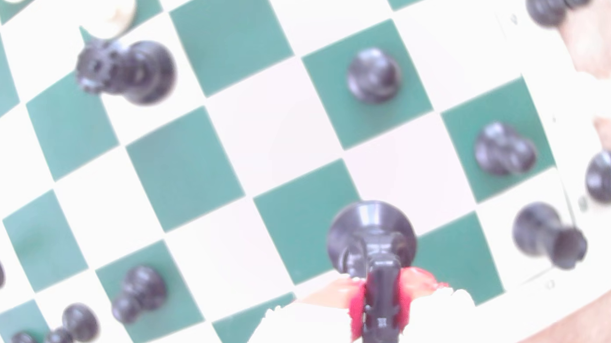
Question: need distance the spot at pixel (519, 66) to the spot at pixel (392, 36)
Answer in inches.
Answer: That's roughly 1.9 inches.

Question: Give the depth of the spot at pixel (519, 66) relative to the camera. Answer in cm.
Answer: Estimated at 18.7 centimeters.

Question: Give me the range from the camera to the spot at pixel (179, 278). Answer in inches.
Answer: It's 7.9 inches away.

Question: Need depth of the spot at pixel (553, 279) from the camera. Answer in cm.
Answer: I'd say 19.4 centimeters.

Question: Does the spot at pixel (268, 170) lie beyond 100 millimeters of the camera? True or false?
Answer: True.

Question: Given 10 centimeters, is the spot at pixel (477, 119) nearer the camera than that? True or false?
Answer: False.

